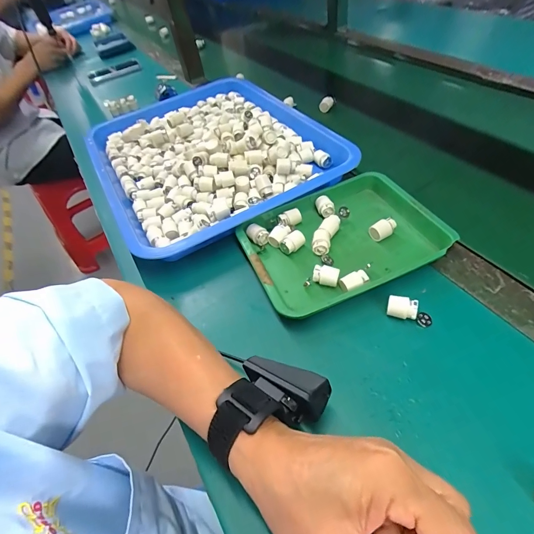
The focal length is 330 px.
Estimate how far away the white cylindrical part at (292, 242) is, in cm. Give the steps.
Opposite edges: (281, 251), (303, 234)
Real size ≈ 3.3 cm
Size in the image = √((303 − 281)² + (251 − 234)²) = 28 px
Distance = focal length × real size ÷ size in the image = 330 × 3.3 ÷ 28 = 38.9 cm
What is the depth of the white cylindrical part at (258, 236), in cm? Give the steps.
Opposite edges: (246, 229), (268, 241)
Real size ≈ 3.2 cm
Size in the image = √((268 − 246)² + (241 − 229)²) = 25 px
Distance = focal length × real size ÷ size in the image = 330 × 3.2 ÷ 25 = 42.2 cm
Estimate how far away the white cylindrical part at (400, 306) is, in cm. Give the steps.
Opposite edges: (387, 305), (417, 310)
Real size ≈ 3.1 cm
Size in the image = √((417 − 387)² + (310 − 305)²) = 30 px
Distance = focal length × real size ÷ size in the image = 330 × 3.1 ÷ 30 = 34.1 cm
